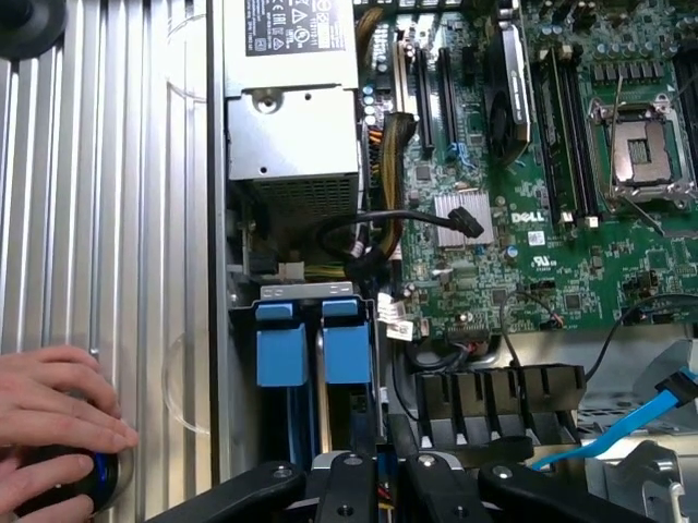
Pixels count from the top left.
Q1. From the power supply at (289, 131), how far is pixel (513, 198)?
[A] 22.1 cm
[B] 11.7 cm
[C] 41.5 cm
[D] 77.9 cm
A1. A

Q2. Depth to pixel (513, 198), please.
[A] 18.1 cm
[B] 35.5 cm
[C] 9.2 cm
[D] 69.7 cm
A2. B

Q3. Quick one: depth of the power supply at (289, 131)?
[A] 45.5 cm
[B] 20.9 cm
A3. B

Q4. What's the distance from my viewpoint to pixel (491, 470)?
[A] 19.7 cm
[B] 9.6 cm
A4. B

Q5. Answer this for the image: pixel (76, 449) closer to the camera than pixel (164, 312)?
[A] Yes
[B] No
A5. A

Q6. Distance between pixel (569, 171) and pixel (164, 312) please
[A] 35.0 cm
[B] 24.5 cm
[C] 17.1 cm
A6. A

